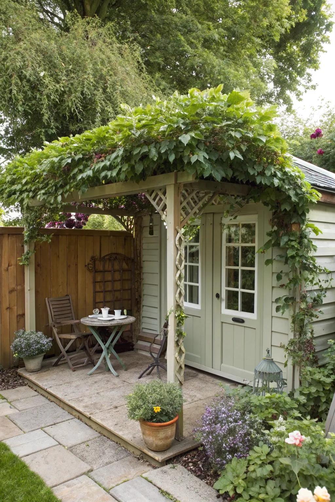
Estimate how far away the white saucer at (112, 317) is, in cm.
487.1
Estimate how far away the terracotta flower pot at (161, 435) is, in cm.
283.4
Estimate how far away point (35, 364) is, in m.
4.801
